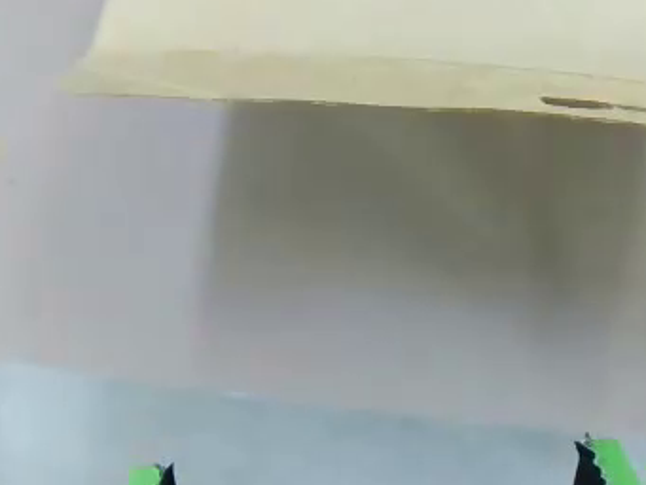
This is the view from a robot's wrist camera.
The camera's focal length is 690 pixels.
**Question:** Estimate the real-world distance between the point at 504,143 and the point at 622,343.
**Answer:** approx. 9.0 cm

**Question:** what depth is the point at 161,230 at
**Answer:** approx. 27.3 cm

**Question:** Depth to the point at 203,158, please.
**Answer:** approx. 27.6 cm

